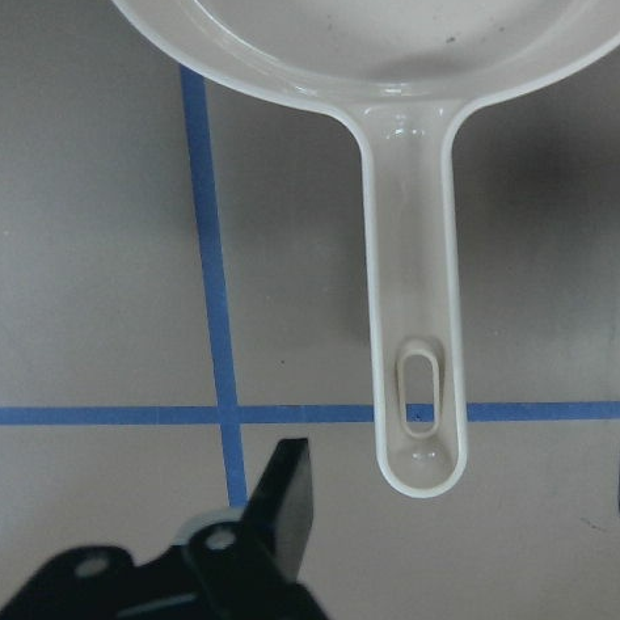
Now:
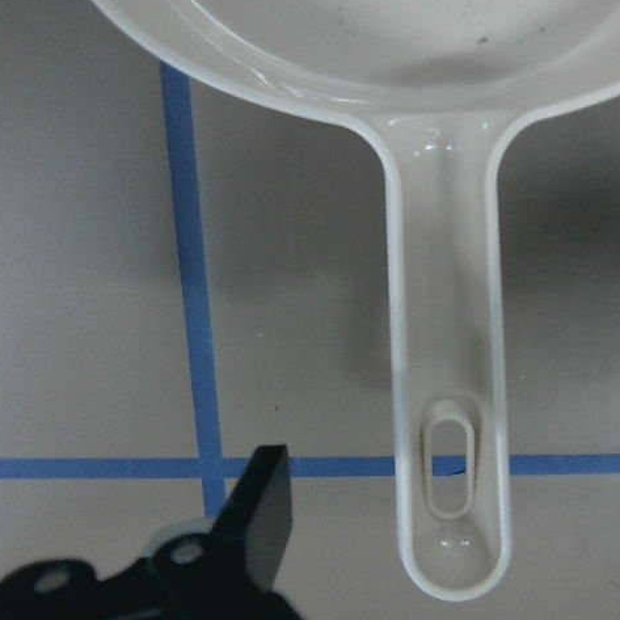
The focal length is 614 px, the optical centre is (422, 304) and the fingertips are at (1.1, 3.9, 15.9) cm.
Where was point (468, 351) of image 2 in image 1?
[434, 299]
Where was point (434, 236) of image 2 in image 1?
[403, 206]
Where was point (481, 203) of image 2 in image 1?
[439, 178]
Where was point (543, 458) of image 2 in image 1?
[516, 405]
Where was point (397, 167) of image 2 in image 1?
[371, 148]
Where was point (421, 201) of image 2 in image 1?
[391, 176]
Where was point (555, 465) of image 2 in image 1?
[526, 412]
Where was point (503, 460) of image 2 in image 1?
[461, 385]
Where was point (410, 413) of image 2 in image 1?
[385, 348]
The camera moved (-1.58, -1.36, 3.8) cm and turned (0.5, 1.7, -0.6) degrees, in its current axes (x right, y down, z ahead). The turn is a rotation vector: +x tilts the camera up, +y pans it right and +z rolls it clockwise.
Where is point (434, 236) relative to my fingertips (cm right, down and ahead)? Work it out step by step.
Same point in image 1: (403, 206)
Lens distortion: small
Without the rotation = (403, 206) rotated by (-0.5, -1.7, 0.6) degrees = (386, 211)
Parallax in x = 386 - 434 = -48 px
Pixels from centre = 386 - 422 = -36 px
Depth = (focal length * move right - pixels from centre * move ahead) / parallax = (614 * (-1.58) - (-36) * 3.8) / (-48) = (-970.12 - (-136.8)) / (-48) = -833.32 / (-48) = 17.4 cm
Right of the camera = (x - centre x) * depth / focal length = (434 - 422) * 17.4 / 614 = 0.3 cm
Down from the camera = (y - centre y) * depth / focal length = (236 - 304) * 17.4 / 614 = -1.9 cm
From the fingertips = (right, down, depth) - fingertips = (0.3, -1.9, 17.4) - (1.1, 3.9, 15.9) = (-0.8, -5.8, 1.5) cm
Between the fingers? no
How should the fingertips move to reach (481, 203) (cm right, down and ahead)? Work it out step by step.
Same point in image 1: (439, 178)
Lens distortion: small
Without the rotation = (439, 178) rotated by (-0.5, -1.7, 0.6) degrees = (422, 184)
Parallax in x = 422 - 481 = -59 px
Pixels from centre = 422 - 422 = 0 px
Depth = (focal length * move right - pixels from centre * move ahead) / parallax = (614 * (-1.58) - 0 * 3.8) / (-59) = (-970.12 - 0) / (-59) = -970.12 / (-59) = 16.4 cm
Right of the camera = (x - centre x) * depth / focal length = (481 - 422) * 16.4 / 614 = 1.6 cm
Down from the camera = (y - centre y) * depth / focal length = (203 - 304) * 16.4 / 614 = -2.7 cm
From the fingertips = (right, down, depth) - fingertips = (1.6, -2.7, 16.4) - (1.1, 3.9, 15.9) = (0.5, -6.6, 0.5) cm
Between the fingers? no
